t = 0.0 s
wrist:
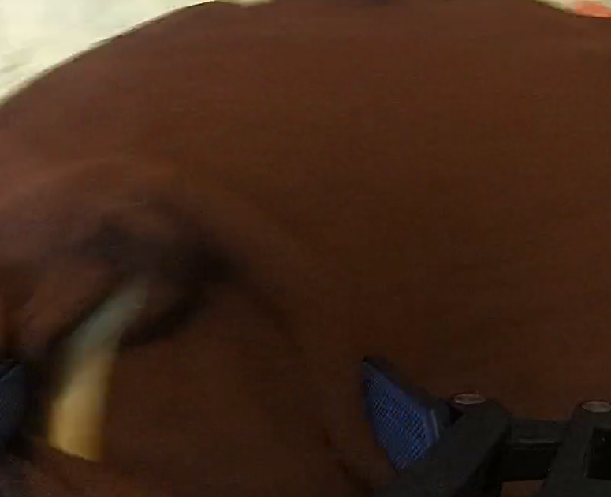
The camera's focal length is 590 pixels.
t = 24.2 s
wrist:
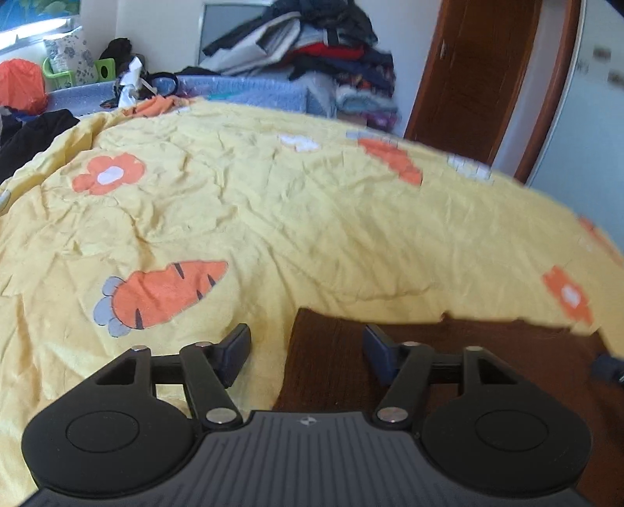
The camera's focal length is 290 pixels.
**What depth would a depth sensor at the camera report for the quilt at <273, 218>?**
247 mm

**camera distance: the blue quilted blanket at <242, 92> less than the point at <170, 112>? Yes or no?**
no

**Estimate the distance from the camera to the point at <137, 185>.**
253 mm

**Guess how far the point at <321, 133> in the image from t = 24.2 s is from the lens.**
436 mm

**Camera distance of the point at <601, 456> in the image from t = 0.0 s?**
91 mm

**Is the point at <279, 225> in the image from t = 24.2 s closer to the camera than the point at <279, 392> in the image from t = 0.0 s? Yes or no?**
no

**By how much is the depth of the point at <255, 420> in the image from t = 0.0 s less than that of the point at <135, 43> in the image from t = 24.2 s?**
1528 mm

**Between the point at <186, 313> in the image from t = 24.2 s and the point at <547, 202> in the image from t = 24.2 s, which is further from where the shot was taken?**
the point at <547, 202> in the image from t = 24.2 s

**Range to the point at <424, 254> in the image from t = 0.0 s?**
185 mm

